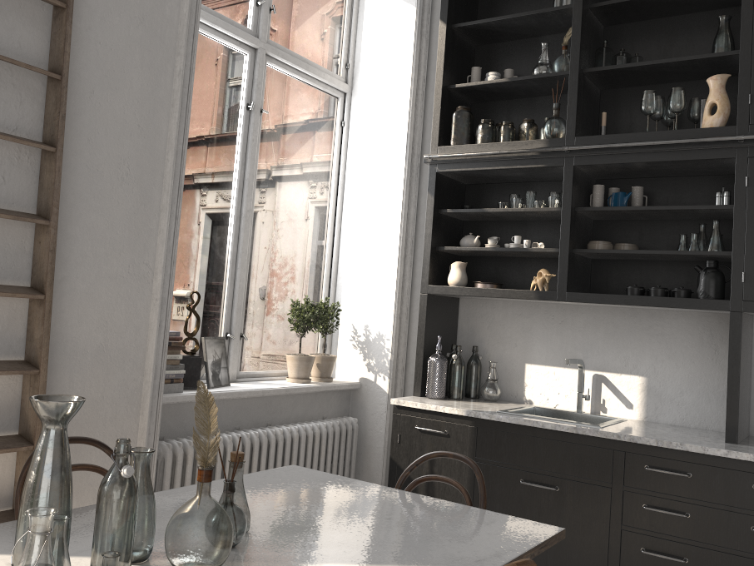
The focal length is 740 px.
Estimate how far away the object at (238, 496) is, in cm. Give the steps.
Edges: (234, 450), (243, 535)
Physical span ~ 23.3 cm
Span in pixels = sqrt((243 - 234)**2 + (535 - 450)**2) = 85 px
Depth = focal length * physical span / span in pixels = 740 * 23.3 / 85 = 202.8 cm
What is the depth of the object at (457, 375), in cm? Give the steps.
Edges: (458, 345), (455, 399)
Physical span ~ 30.9 cm
Span in pixels = sqrt((458 - 455)**2 + (399 - 345)**2) = 54 px
Depth = focal length * physical span / span in pixels = 740 * 30.9 / 54 = 423.4 cm
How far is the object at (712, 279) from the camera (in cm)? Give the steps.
Edges: (710, 259), (710, 299)
Physical span ~ 18.7 cm
Span in pixels = 299 - 259 = 40 px
Depth = focal length * physical span / span in pixels = 740 * 18.7 / 40 = 345.9 cm
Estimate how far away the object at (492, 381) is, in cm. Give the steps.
Edges: (491, 361), (491, 401)
Physical span ~ 22.7 cm
Span in pixels = 401 - 361 = 40 px
Depth = focal length * physical span / span in pixels = 740 * 22.7 / 40 = 419.9 cm
